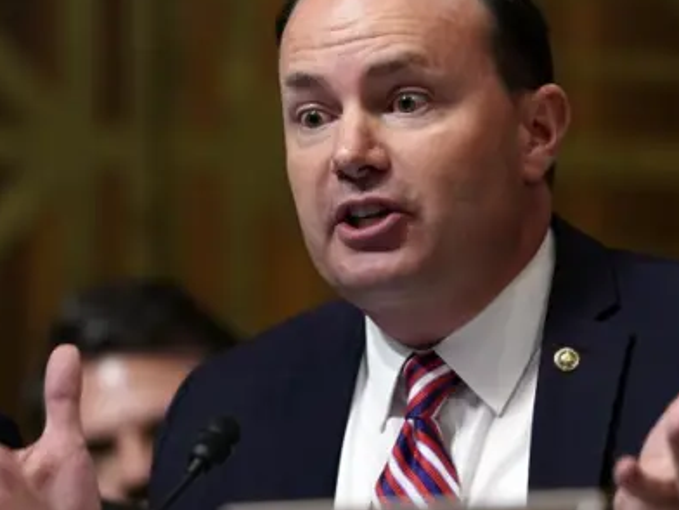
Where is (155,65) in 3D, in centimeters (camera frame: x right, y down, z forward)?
(-45, -46, 1127)

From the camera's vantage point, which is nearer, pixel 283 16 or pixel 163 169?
pixel 283 16

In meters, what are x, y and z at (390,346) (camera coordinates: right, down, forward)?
(0.06, 0.11, 5.44)

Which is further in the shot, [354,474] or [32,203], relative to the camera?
[32,203]

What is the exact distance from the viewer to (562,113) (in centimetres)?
557

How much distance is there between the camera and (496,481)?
17.0 ft

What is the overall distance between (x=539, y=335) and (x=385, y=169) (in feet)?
1.13

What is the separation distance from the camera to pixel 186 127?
11351 mm

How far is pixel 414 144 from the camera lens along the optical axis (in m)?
5.17

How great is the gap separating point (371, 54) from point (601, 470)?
1.74 feet

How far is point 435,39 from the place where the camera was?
17.1 feet

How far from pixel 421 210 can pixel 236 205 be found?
6.25 m

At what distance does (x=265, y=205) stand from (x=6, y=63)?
73 centimetres

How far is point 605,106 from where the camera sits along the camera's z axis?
11.4 meters

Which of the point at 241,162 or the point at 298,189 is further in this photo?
the point at 241,162

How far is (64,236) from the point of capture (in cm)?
1137

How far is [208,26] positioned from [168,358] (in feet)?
11.5

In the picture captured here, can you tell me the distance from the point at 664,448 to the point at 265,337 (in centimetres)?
167

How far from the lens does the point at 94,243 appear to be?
11.3m

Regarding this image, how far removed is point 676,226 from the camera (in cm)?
1143

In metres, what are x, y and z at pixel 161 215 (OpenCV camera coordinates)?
(-0.43, -0.10, 11.31)
